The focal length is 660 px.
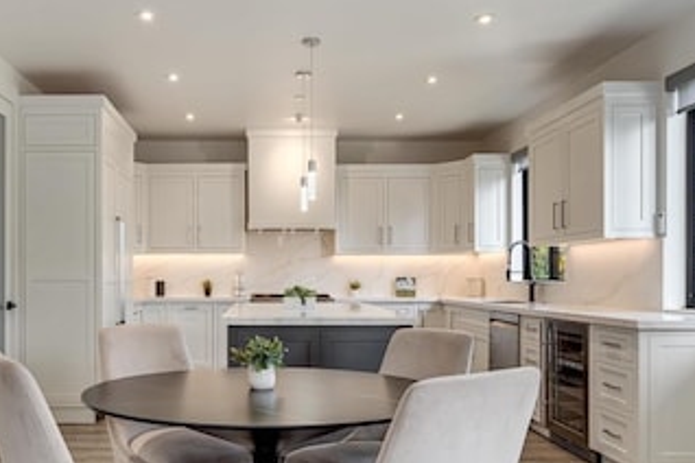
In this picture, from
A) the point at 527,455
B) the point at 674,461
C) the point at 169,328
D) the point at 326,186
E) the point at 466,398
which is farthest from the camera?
the point at 326,186

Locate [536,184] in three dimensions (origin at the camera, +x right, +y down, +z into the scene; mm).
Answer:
(1451, -357, 5524)

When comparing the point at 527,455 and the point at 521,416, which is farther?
the point at 527,455

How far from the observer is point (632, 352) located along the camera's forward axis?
12.2 feet

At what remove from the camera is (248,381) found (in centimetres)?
236

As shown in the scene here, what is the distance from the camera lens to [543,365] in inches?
187

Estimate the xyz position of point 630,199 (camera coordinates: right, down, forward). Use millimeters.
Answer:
(1735, -185, 4460)

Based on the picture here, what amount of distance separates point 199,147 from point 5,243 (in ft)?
9.88

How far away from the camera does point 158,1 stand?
362 cm

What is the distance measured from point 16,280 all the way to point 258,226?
8.91 ft

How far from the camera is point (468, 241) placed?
22.8ft

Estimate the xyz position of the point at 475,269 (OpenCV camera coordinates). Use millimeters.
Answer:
(1331, 429, 7393)

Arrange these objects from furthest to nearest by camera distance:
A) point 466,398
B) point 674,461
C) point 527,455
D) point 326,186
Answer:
point 326,186 > point 527,455 > point 674,461 > point 466,398

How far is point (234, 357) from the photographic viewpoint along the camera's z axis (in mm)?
2457

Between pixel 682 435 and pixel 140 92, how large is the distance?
4.48 meters

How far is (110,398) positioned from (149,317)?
4.65 metres

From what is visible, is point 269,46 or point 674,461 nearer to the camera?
point 674,461

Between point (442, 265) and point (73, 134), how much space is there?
4.31m

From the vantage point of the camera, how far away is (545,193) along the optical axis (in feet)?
17.6

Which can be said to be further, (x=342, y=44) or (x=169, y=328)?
(x=342, y=44)

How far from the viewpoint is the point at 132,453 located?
7.67 ft

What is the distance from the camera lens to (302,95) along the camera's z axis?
5666mm

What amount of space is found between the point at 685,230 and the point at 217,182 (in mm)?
4316
